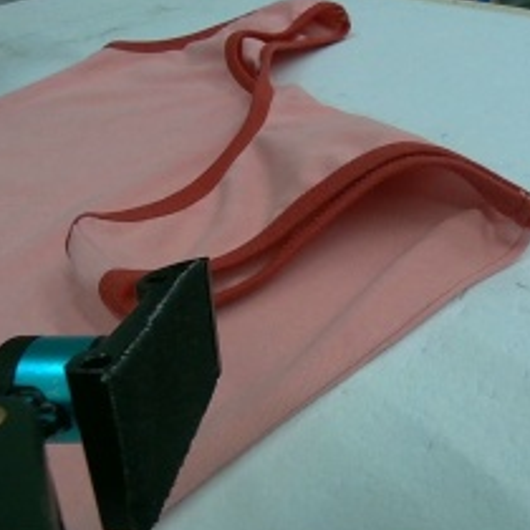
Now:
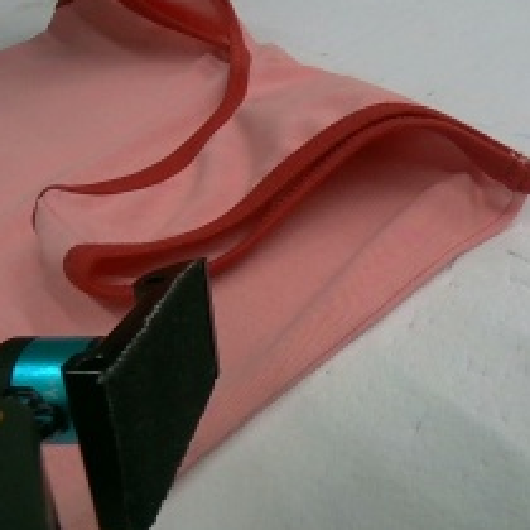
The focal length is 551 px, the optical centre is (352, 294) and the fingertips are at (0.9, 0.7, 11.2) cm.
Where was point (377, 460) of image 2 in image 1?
[390, 475]
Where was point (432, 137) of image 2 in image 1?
[446, 175]
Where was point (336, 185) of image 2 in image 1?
[354, 217]
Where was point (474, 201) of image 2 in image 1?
[484, 236]
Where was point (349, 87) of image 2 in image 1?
[367, 126]
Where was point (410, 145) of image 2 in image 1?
[425, 182]
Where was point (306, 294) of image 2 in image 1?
[324, 318]
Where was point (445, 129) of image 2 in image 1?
[459, 168]
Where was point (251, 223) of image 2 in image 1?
[272, 251]
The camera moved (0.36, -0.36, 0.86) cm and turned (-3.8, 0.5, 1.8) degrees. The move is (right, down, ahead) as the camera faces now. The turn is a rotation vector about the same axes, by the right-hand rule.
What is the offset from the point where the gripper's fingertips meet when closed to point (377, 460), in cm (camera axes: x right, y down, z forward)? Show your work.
Match in image 1: (390, 475)
Lens distortion: small
Without the rotation = (390, 475) rotated by (3.8, -0.5, -1.8) degrees = (389, 434)
Parallax in y = 434 − 460 = -26 px
Pixels from centre = 434 − 294 = 140 px
Depth = (focal length × move down − pixels from centre × move ahead) / parallax = (551 × (-0.36) − 140 × 0.86) / (-26) = (-198.36 − 120.4) / (-26) = -318.76 / (-26) = 12.3 cm
Right of the camera = (x − centre x) × depth / focal length = (377 − 352) × 12.3 / 551 = 0.6 cm
Down from the camera = (y − centre y) × depth / focal length = (460 − 294) × 12.3 / 551 = 3.7 cm
Offset = (right, down, depth) − fingertips = (0.6, 3.7, 12.3) − (0.9, 0.7, 11.2) = (-0.3, 3.0, 1.1) cm
Between the fingers? no
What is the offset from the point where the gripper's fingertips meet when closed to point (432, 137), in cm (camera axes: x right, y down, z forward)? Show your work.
Match in image 1: (446, 175)
Lens distortion: small
Without the rotation = (446, 175) rotated by (3.8, -0.5, -1.8) degrees = (438, 133)
Parallax in x = 438 − 432 = 6 px, too small to triangulate
Depth ≈ 18.4 cm
Right of the camera = (x − centre x) × depth / focal length = (432 − 352) × 18.4 / 551 = 2.7 cm
Down from the camera = (y − centre y) × depth / focal length = (137 − 294) × 18.4 / 551 = -5.2 cm
Offset = (right, down, depth) − fingertips = (2.7, -5.2, 18.4) − (0.9, 0.7, 11.2) = (1.8, -5.9, 7.2) cm
Between the fingers? no
